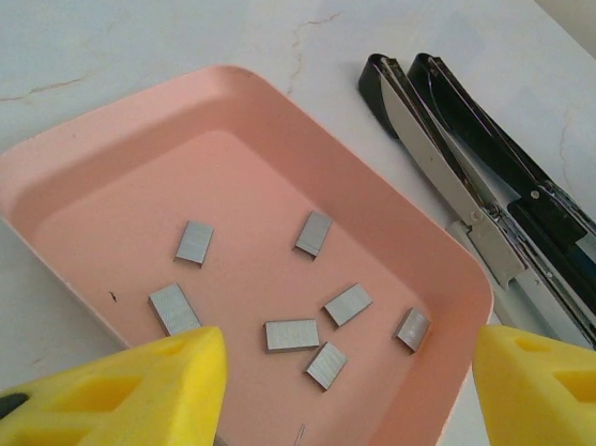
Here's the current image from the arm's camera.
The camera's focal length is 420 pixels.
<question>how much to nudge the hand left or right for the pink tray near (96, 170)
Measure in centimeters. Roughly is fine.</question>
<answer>left 11 centimeters</answer>
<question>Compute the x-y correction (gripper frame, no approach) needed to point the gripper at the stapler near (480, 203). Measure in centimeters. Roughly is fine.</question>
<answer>right 8 centimeters, down 5 centimeters</answer>
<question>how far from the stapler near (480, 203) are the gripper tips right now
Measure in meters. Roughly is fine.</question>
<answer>roughly 0.19 meters</answer>
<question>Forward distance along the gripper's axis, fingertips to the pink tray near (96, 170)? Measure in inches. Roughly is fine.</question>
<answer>roughly 4 inches</answer>
